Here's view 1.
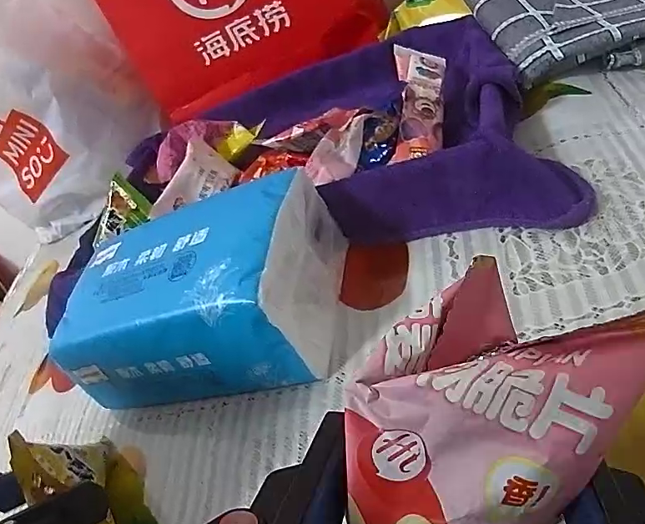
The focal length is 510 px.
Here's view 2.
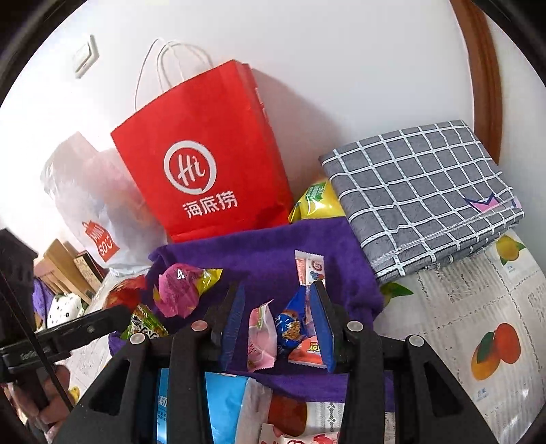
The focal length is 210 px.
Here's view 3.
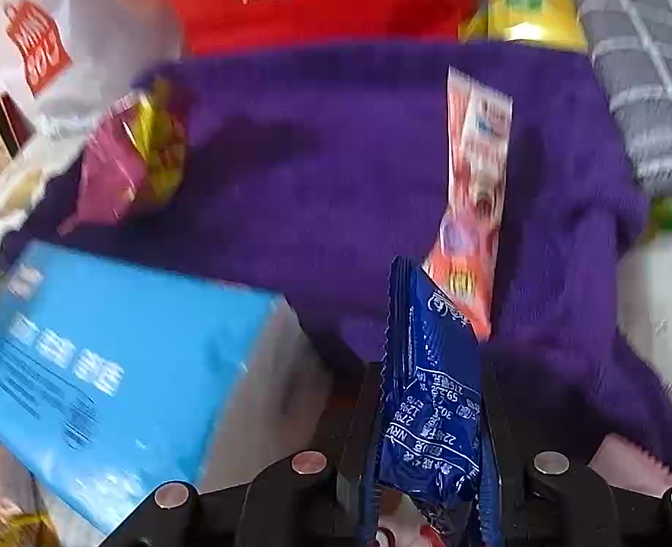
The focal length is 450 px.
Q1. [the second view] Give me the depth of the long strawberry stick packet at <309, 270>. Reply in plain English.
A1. The distance between the lens and the long strawberry stick packet at <309, 270> is 21.8 cm.

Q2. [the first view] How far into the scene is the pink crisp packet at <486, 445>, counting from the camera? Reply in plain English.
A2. Looking through the camera, the pink crisp packet at <486, 445> is about 7.8 cm away.

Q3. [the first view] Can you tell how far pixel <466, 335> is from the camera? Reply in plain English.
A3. Measured from the camera, pixel <466, 335> is 10.1 cm away.

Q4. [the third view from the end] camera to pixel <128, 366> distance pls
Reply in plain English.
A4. Looking through the camera, pixel <128, 366> is about 24.5 cm away.

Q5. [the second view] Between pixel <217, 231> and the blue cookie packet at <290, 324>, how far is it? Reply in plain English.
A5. The estimated distance from pixel <217, 231> to the blue cookie packet at <290, 324> is 21.1 cm.

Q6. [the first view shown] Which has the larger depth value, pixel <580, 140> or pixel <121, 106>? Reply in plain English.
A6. Comparing pixel <580, 140> with pixel <121, 106>, the object at greater depth is pixel <121, 106>.

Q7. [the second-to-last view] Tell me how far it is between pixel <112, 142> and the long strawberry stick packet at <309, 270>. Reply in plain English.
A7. distance from pixel <112, 142> to the long strawberry stick packet at <309, 270> is roughly 47.8 cm

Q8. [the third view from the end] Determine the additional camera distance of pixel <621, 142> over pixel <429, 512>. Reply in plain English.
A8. How much farther pixel <621, 142> is than pixel <429, 512> from the camera: 15.7 cm.

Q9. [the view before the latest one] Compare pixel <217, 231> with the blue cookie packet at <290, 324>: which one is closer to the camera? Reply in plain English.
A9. In the comparison between pixel <217, 231> and the blue cookie packet at <290, 324>, the closer to the camera is the blue cookie packet at <290, 324>.

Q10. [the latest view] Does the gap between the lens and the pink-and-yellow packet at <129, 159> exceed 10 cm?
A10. yes

